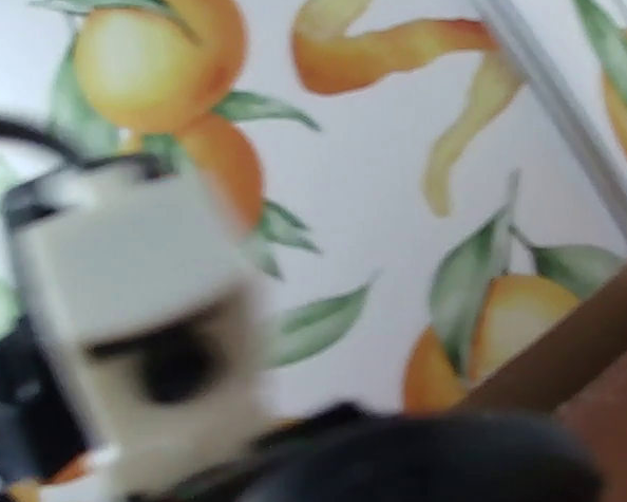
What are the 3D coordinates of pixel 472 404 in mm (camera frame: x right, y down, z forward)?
(130, 127, 564)

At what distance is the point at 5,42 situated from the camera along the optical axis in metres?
0.803

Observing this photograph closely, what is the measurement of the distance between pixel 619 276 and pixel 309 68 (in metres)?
0.443

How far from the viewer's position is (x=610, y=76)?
2.354ft

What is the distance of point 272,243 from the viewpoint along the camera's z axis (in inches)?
32.68

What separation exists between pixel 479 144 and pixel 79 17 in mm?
526

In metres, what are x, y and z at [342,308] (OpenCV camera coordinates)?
(0.034, 0.067, 0.837)

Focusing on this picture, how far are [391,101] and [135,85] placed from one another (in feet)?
1.020

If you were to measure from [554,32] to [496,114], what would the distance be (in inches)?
5.13

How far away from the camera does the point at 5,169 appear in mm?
807

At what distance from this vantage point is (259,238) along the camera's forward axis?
32.66 inches

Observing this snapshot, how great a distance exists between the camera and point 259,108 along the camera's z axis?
2.710ft

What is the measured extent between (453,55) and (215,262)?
2.554ft

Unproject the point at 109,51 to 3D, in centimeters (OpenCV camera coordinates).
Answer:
(-25.4, -24.2, 81.2)

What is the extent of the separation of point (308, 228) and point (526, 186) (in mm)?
275

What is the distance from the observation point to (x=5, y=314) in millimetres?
811

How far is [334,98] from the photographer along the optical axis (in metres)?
0.832

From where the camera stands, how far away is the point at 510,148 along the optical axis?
0.846 m
